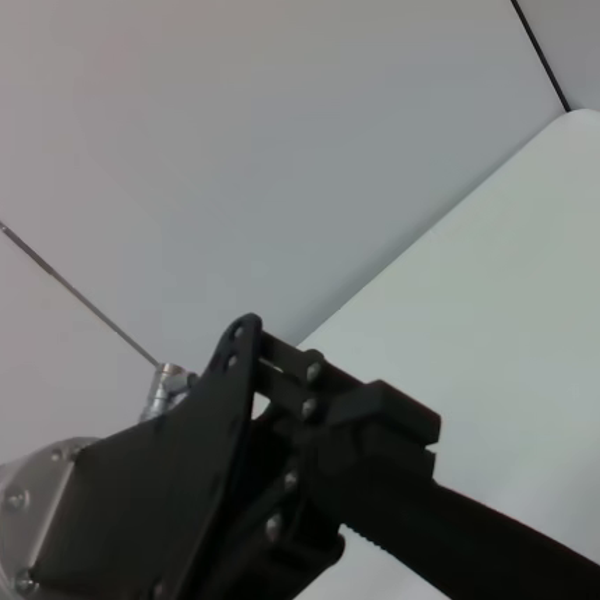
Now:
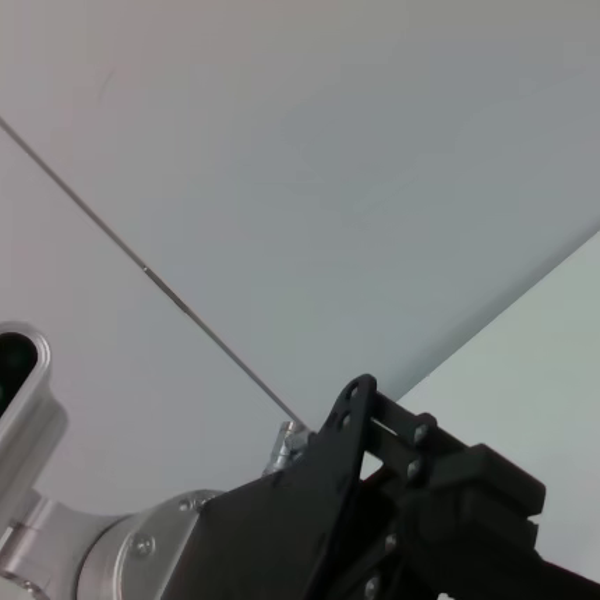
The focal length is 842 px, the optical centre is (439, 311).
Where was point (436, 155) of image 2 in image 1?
[313, 107]
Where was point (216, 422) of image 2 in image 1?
[90, 388]
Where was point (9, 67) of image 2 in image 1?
out of view
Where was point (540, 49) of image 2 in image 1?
out of view
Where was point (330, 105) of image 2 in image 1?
[198, 53]
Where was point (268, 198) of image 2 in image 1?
[135, 152]
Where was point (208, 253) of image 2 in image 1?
[72, 210]
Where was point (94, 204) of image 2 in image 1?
out of view
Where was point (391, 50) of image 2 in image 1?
out of view
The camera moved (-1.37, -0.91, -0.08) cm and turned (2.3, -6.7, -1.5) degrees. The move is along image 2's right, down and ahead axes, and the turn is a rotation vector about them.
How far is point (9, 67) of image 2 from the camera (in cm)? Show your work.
Same point in image 1: out of view, so can't triangulate
Estimated depth ≈ 54.1 cm
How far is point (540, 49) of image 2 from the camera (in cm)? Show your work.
Same point in image 1: out of view, so can't triangulate
Estimated depth ≈ 66.4 cm
